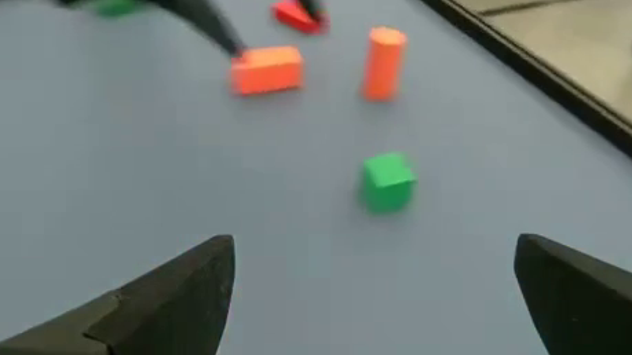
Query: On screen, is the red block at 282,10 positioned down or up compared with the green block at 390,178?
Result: Up
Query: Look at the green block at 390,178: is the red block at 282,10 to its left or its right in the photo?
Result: Left
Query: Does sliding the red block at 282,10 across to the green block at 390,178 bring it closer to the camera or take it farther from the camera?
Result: Closer
